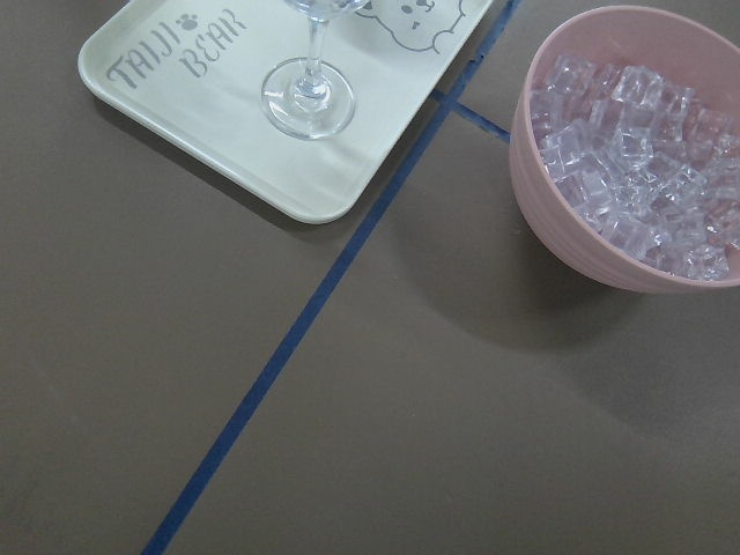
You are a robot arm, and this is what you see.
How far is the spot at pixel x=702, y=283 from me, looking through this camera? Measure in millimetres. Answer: 302 mm
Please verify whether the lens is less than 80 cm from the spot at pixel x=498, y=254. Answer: yes
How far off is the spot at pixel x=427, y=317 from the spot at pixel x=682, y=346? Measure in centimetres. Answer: 19.4 cm
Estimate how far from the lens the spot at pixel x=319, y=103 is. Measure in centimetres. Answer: 40.2 cm
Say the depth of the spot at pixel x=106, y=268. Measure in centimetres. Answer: 34.3 cm
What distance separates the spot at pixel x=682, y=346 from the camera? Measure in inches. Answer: 15.6 in
